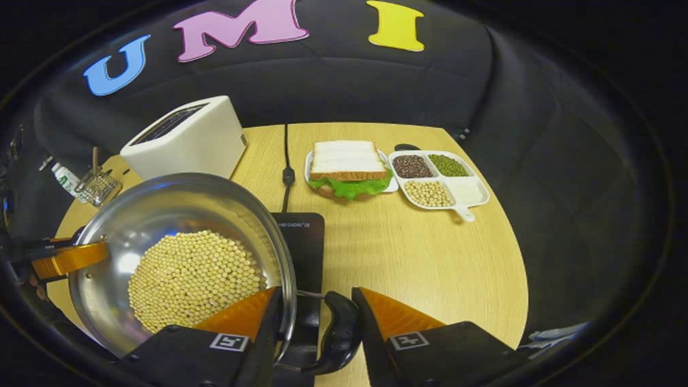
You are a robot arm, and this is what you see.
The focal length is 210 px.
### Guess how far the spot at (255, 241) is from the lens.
16.7 centimetres.

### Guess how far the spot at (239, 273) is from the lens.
15.5 centimetres.

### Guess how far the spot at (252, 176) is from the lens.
29.9 centimetres.

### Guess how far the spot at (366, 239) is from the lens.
22.8 centimetres.

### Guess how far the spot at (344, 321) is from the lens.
9.3 centimetres.

